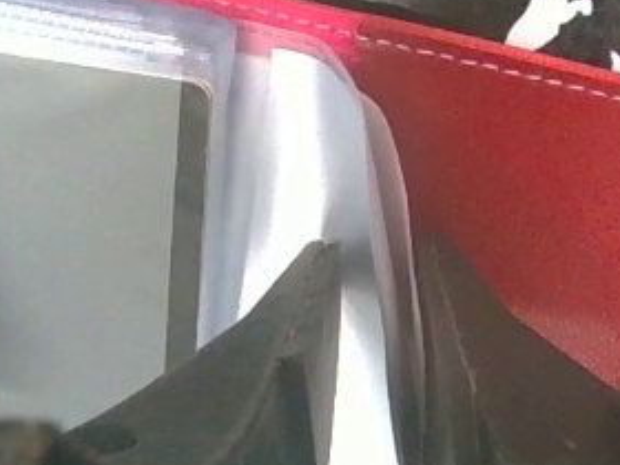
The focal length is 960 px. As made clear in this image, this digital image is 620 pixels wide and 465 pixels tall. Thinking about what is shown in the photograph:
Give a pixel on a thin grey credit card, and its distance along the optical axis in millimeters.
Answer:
[14, 215], 148 millimeters

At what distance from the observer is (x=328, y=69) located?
13.7 cm

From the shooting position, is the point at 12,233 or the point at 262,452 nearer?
the point at 262,452

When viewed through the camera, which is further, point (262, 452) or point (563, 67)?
point (563, 67)

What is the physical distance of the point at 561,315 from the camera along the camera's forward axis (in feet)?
0.494

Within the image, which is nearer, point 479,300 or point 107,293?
point 479,300

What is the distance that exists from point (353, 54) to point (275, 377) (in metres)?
0.058

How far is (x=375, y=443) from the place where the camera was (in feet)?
0.568

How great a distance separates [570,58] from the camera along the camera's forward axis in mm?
130

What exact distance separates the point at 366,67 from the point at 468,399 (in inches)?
2.34

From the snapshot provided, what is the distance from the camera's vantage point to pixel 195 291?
15.2cm

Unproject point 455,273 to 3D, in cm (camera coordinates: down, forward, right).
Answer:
(0.5, 12.4, 1.9)

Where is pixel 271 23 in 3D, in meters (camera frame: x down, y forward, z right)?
(-0.030, 0.137, -0.005)

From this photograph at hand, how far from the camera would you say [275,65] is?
13.9 cm

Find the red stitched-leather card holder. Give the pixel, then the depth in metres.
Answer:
[556,160], 0.136 metres

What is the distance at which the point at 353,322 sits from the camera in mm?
162

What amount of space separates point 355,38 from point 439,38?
0.039ft

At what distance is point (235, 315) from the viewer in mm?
158
